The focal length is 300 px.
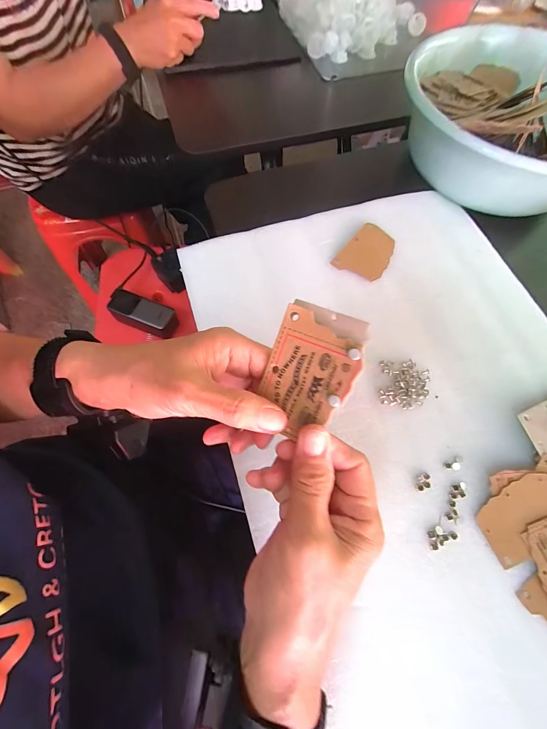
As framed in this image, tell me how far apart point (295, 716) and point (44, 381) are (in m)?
0.24

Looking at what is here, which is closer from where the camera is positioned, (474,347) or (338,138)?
(474,347)

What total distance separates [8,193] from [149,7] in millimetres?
1482

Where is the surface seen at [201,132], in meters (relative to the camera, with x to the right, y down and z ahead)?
(-0.166, -0.533, 0.692)

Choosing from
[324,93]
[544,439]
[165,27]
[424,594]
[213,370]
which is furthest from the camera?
[324,93]

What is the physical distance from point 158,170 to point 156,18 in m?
0.28

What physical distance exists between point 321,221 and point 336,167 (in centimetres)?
14.8

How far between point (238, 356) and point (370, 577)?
0.682 ft

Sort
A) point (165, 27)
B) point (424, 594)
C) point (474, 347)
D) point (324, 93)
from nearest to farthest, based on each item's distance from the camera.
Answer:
point (424, 594)
point (474, 347)
point (165, 27)
point (324, 93)

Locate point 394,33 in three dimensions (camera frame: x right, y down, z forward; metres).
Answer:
(0.237, -0.650, 0.590)

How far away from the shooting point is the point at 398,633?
0.23 m

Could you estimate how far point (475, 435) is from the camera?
280 mm

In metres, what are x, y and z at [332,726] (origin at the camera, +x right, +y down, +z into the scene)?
(0.041, 0.252, 0.209)

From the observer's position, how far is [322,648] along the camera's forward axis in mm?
151

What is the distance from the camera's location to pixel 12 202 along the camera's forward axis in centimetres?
147.2

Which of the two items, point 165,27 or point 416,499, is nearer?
point 416,499

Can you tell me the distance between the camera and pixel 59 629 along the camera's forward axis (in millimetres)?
177

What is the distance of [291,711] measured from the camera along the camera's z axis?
0.476ft

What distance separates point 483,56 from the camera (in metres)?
0.43

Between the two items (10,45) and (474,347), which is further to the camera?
(10,45)

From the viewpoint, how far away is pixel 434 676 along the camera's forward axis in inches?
8.66

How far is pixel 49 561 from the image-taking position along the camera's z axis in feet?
0.62

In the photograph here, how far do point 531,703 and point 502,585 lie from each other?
70mm
